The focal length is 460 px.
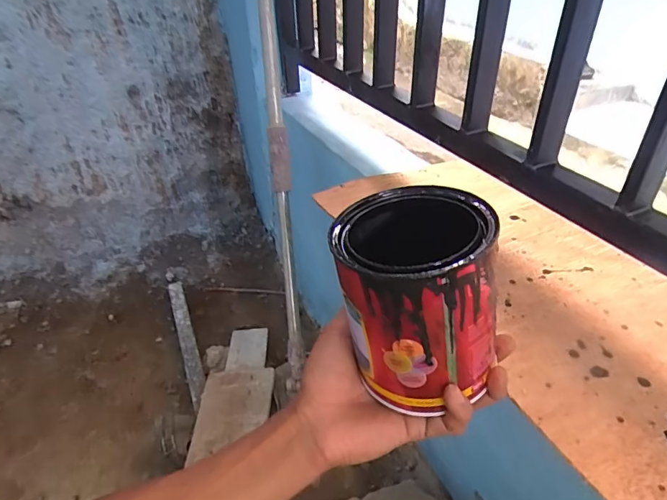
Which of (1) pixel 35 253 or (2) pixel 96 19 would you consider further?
(1) pixel 35 253

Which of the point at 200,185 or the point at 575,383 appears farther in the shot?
the point at 200,185

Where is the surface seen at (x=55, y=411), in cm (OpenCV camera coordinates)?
(-55.9, 32.6, 92.0)

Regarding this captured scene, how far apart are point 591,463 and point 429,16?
0.501m

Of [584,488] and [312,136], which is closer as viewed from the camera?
[584,488]

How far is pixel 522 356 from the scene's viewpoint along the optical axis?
16.11 inches

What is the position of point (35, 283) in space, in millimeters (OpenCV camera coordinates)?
(-770, 87, 1183)

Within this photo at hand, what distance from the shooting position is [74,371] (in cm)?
100.0

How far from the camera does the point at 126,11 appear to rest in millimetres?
1065

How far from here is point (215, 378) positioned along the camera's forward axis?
870 mm

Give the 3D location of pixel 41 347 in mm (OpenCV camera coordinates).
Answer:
(-666, 222, 1042)

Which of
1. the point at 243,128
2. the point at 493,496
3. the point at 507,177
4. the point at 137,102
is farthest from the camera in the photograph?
the point at 243,128

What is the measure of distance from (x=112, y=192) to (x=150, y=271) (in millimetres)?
247

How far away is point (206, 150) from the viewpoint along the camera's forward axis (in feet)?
4.332

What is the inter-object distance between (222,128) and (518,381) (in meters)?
1.123

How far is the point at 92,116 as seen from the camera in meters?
1.150

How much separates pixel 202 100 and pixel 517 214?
93.2 cm

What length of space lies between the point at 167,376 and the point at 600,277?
2.744 ft

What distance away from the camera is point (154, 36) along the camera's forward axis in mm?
1109

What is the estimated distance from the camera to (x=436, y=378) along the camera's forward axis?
293mm

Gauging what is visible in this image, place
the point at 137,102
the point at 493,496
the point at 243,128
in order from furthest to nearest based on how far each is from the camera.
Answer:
the point at 243,128 > the point at 137,102 > the point at 493,496

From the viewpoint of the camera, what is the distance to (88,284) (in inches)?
47.07

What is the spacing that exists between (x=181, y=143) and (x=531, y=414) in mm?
1167
